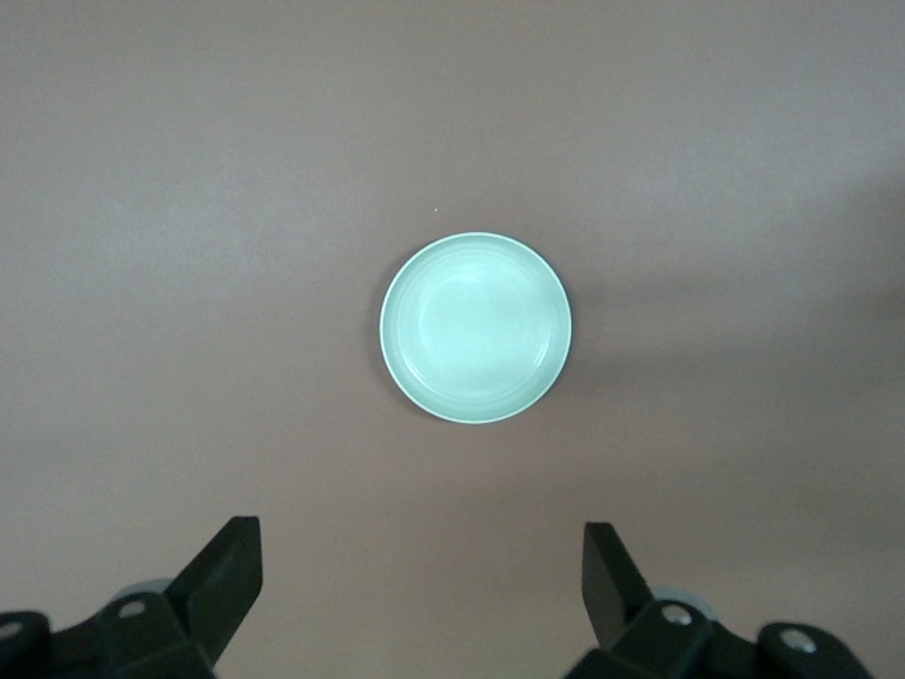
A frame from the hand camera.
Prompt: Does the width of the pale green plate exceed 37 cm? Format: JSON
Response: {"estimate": false}

